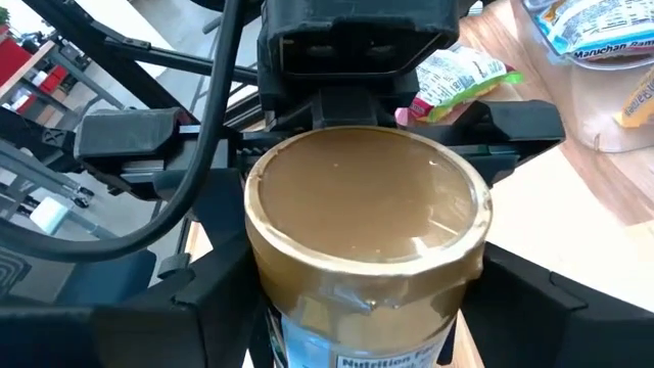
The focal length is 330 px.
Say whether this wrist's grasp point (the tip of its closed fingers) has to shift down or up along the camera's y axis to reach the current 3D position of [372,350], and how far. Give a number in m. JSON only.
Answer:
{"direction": "down", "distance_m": 0.018}

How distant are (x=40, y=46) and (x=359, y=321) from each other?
426.6 cm

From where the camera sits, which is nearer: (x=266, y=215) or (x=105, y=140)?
(x=266, y=215)

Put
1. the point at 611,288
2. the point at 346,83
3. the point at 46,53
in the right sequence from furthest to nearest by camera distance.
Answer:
the point at 46,53 > the point at 611,288 > the point at 346,83

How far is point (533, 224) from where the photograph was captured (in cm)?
28.3

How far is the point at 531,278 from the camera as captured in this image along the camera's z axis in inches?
2.71

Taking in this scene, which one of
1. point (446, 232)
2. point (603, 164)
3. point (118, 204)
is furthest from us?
point (118, 204)

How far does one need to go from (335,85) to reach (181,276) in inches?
3.30

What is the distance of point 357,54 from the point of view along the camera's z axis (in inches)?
4.07

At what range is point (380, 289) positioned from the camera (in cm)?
6.4

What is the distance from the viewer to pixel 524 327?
6.8cm

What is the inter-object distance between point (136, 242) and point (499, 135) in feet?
0.421

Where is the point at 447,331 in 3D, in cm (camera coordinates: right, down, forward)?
(3.1, 3.7, 8.4)

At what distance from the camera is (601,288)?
0.236 metres

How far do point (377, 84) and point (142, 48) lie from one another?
0.514 metres

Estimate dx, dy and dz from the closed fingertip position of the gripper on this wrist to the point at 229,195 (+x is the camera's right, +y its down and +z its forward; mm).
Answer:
(-44, -15, 3)

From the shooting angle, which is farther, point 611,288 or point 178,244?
point 178,244

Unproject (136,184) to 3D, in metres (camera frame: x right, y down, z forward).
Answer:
(-0.069, -0.001, 0.119)

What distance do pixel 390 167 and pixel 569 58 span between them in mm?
318

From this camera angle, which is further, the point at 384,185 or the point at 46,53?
the point at 46,53

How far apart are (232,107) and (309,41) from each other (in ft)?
2.000

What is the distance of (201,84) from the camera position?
328.1 centimetres

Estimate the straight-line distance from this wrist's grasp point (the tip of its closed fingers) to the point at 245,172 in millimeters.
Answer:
49

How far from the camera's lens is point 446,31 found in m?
0.086

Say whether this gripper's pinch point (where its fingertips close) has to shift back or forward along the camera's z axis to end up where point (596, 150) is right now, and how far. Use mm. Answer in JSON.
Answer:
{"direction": "forward", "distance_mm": 181}

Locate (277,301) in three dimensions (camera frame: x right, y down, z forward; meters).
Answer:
(-0.012, 0.027, 0.079)

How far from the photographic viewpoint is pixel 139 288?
1099 millimetres
